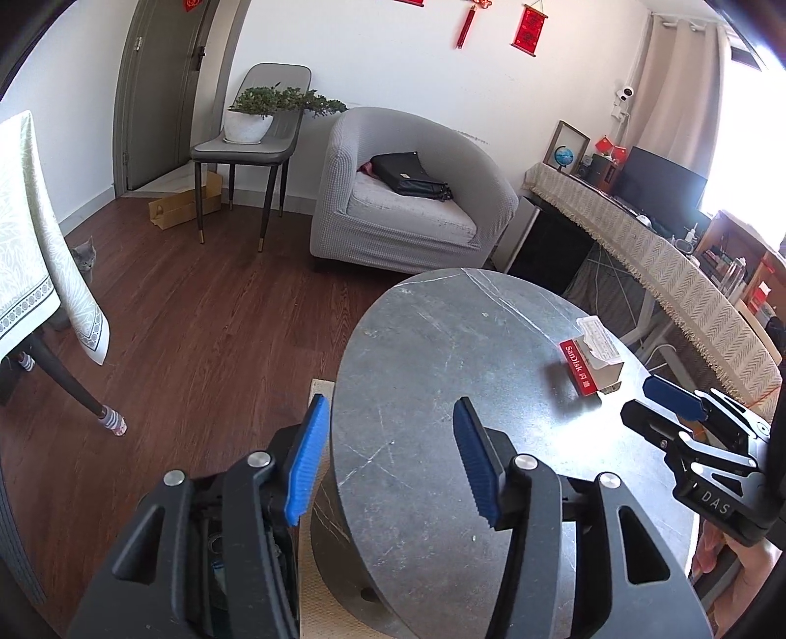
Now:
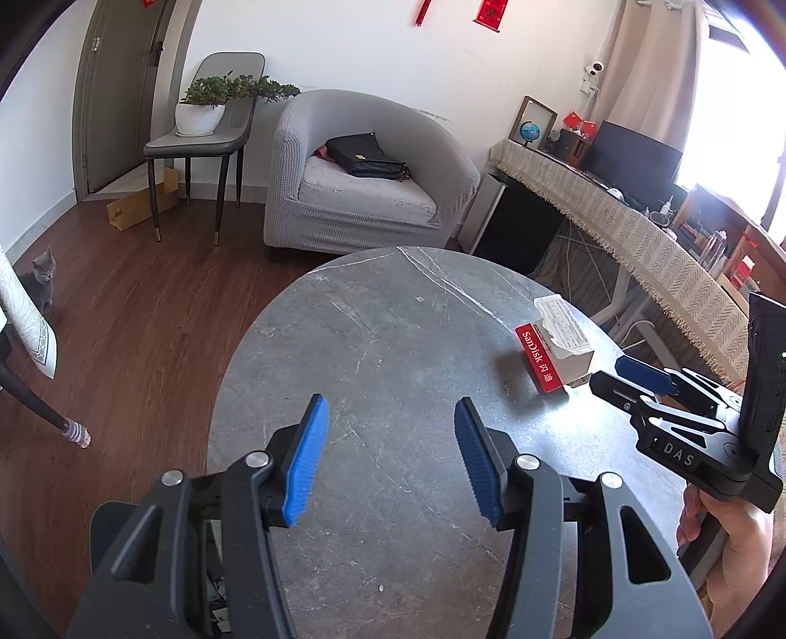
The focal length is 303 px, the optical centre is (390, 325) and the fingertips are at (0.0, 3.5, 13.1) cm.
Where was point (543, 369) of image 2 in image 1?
[582, 377]
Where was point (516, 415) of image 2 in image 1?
[561, 413]
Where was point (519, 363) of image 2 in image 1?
[563, 371]
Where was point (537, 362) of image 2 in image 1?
[577, 371]
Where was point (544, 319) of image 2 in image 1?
[585, 335]
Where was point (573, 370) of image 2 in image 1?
[606, 379]
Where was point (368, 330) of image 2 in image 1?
[450, 337]
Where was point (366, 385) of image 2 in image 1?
[454, 380]
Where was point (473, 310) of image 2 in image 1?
[526, 326]
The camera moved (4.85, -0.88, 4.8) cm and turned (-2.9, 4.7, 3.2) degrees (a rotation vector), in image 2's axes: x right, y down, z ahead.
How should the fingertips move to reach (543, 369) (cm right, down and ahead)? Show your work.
In image 1: (582, 377)
Lens distortion: too large to triangulate
Depth ≈ 24.4 cm
Right of the camera ≈ 13.7 cm
Down from the camera ≈ 3.9 cm
From the fingertips = (right, down, depth) - fingertips = (13.7, 3.9, 24.4) - (0.0, 3.5, 13.1) = (13.7, 0.4, 11.3) cm
Is that point where the fingertips would close? no
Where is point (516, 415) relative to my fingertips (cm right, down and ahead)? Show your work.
In image 1: (561, 413)
Lens distortion: too large to triangulate
Depth ≈ 20.9 cm
Right of the camera ≈ 9.6 cm
Down from the camera ≈ 6.8 cm
From the fingertips = (right, down, depth) - fingertips = (9.6, 6.8, 20.9) - (0.0, 3.5, 13.1) = (9.6, 3.3, 7.8) cm
Is that point where the fingertips would close? no
